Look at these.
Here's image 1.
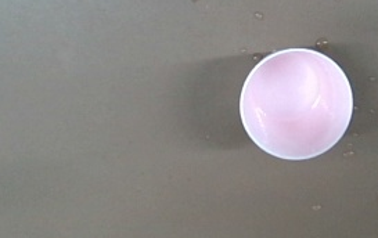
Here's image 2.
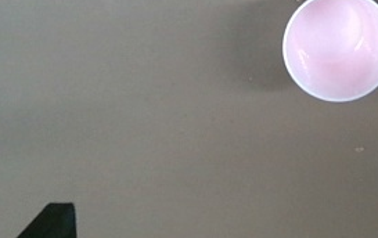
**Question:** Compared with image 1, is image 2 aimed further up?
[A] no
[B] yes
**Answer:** [A] no

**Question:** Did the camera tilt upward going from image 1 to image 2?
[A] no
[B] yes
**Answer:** [A] no

